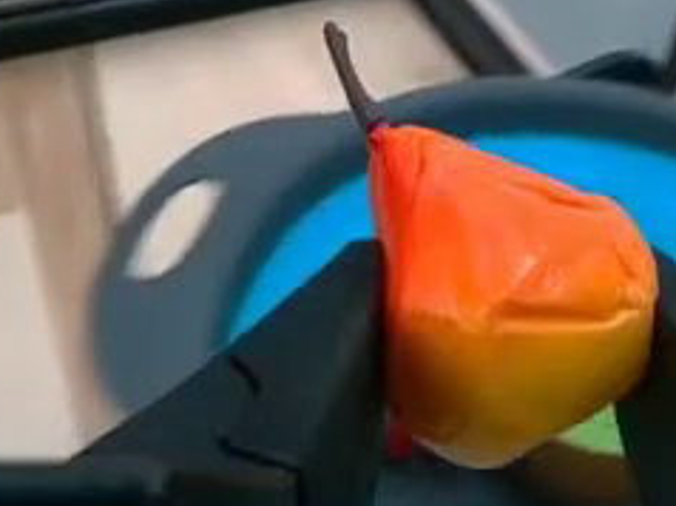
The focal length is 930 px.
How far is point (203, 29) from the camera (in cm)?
49.8
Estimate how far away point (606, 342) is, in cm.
8.4
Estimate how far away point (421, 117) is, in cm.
27.0
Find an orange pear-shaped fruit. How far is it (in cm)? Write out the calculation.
Pixel: (521, 271)
Edges: (383, 251), (621, 210)
Span in the image = √((621 - 383)² + (251 - 210)²) = 242 px
True span ≈ 2.4 cm
Depth = focal length · true span / span in the image = 930 · 2.4 / 242 = 9.2 cm
